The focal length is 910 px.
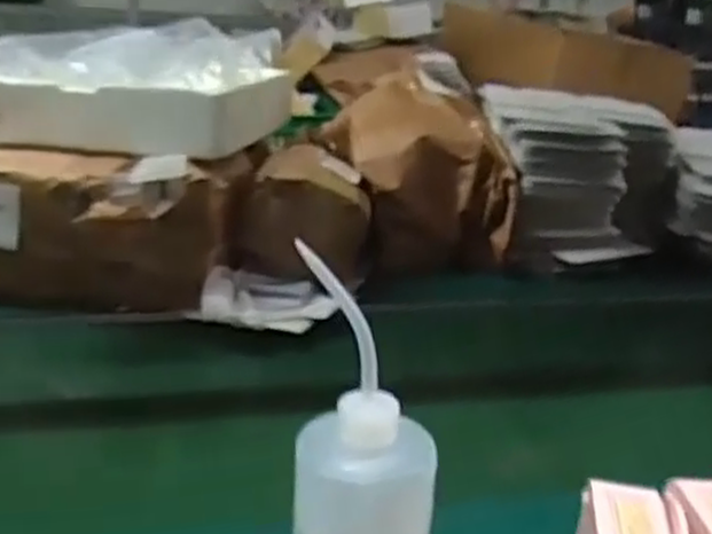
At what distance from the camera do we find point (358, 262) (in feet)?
3.43

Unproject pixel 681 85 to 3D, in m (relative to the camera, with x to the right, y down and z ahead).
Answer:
(0.714, -0.398, 1.976)

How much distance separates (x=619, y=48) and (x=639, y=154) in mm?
869

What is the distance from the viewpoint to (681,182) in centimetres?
121.0

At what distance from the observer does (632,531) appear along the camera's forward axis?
19.70 inches

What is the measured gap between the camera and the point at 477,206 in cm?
112.3

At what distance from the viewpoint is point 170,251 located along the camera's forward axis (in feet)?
3.09

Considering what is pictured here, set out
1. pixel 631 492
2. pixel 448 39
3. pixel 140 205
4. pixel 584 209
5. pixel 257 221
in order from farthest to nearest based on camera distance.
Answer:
pixel 448 39, pixel 584 209, pixel 257 221, pixel 140 205, pixel 631 492

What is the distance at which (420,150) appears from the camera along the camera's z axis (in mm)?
1116

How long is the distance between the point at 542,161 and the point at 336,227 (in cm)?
29.2

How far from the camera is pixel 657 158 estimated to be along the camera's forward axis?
1.20 meters

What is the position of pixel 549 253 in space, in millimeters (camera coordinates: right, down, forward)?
(245, -17, 1148)

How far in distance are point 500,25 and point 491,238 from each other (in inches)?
41.61

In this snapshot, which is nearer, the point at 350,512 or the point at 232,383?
the point at 350,512

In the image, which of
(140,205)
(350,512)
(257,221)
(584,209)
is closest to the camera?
(350,512)

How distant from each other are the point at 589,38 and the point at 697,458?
122.6cm

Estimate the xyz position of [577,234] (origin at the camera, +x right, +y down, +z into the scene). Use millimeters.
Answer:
(281, -41, 1149)

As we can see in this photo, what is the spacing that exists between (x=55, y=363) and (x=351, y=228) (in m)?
0.34

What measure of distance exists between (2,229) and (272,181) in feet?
0.92

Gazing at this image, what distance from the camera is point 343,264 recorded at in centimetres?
104.0

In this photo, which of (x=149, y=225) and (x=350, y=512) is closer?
(x=350, y=512)

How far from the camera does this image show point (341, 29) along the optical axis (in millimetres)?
1977

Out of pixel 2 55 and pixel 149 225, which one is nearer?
pixel 149 225
